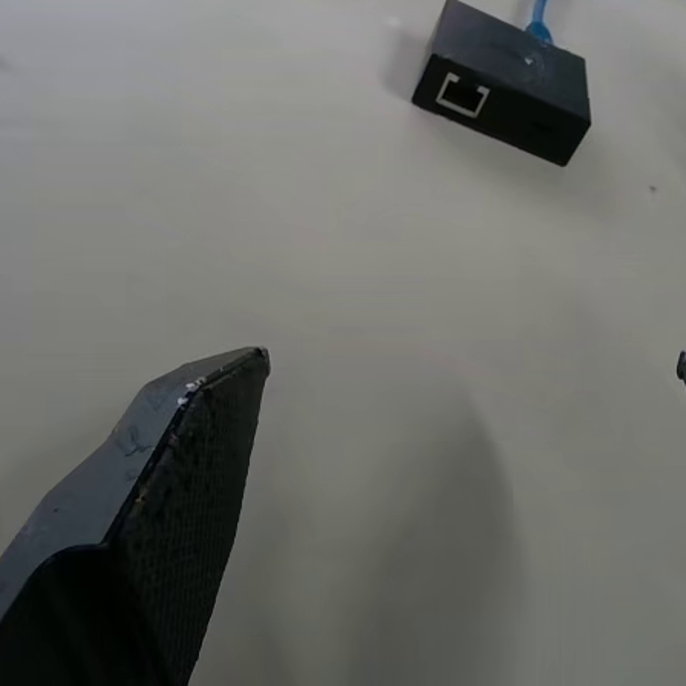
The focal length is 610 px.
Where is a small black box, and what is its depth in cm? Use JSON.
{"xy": [496, 80], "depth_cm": 18.1}
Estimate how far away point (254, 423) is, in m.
0.10
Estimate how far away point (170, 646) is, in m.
0.07
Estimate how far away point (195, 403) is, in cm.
7.3
